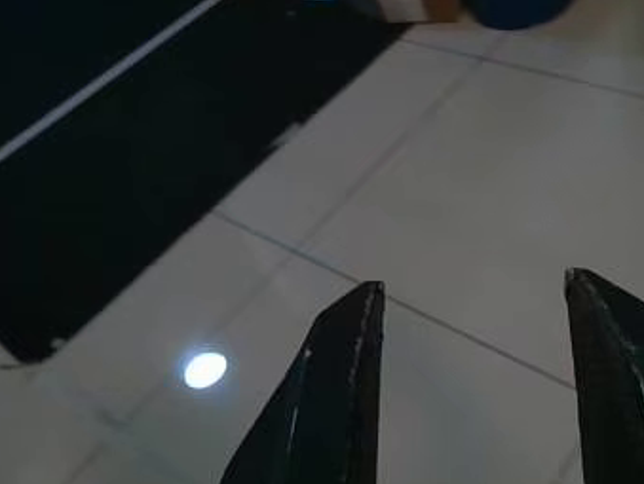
Q1. Depth of pixel <335, 209> from the viewer?
A1. 47.3 inches

Q2. Is pixel <25, 380> nearer to the camera than pixel <593, 378>, or the other way round?
A2. pixel <593, 378>

Q3. Need the closer of pixel <308, 429> and pixel <42, 376> to the camera.
A3. pixel <308, 429>

